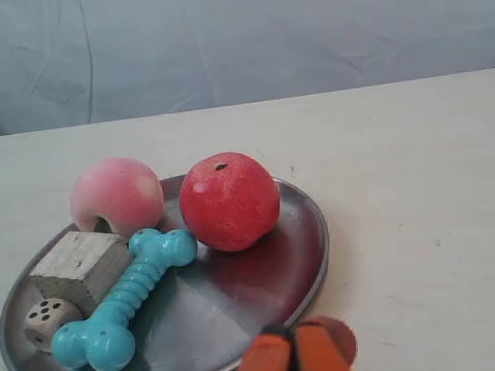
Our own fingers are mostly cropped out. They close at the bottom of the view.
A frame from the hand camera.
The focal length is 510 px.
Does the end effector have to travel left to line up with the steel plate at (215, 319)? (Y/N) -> Y
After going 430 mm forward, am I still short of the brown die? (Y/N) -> N
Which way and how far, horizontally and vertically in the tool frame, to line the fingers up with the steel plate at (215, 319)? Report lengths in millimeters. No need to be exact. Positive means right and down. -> (-56, 122)
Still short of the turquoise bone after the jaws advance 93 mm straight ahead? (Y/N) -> Y
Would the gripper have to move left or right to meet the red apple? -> left
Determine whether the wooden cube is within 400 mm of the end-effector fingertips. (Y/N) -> Y
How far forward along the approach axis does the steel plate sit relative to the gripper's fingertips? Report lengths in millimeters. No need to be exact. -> 224
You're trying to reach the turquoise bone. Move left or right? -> left
